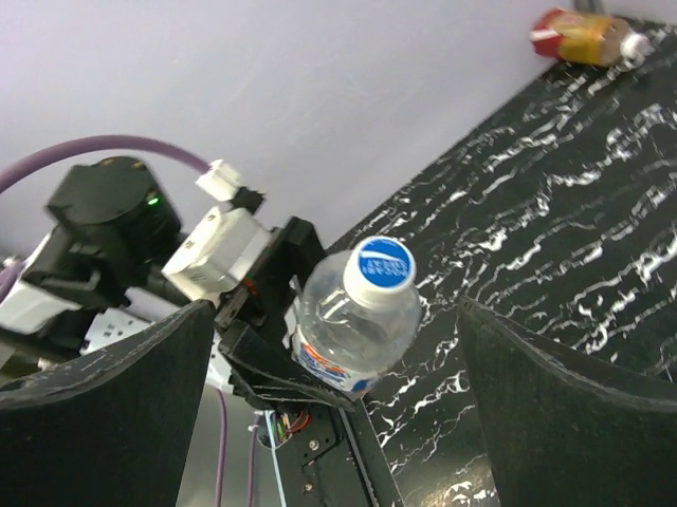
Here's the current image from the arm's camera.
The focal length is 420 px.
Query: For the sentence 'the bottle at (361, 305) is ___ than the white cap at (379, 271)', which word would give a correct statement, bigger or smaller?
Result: Bigger.
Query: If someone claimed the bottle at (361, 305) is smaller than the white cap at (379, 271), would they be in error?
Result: Yes.
